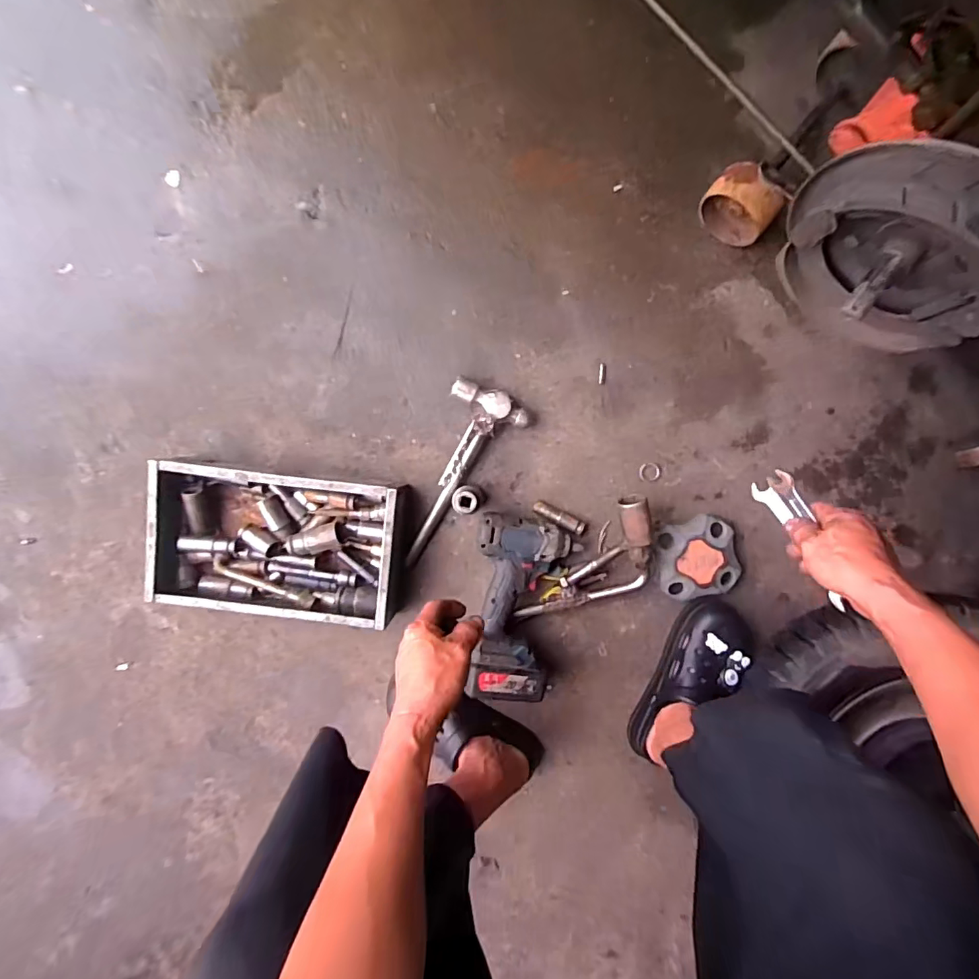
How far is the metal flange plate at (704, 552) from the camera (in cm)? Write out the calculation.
Endpoints: (699, 514), (699, 596)
Actual size: about 11.9 cm
Size in the image = 596 - 514 = 82 px
Focal length: about 500 px
Distance = focal length * actual size / size in the image = 500 * 11.9 / 82 = 72.6 cm
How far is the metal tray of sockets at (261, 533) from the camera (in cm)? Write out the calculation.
Endpoints: (145, 528), (402, 560)
Actual size: about 38.9 cm
Size in the image = sqrt((402 - 145)^2 + (560 - 528)^2) = 259 px
Distance = focal length * actual size / size in the image = 500 * 38.9 / 259 = 75.1 cm
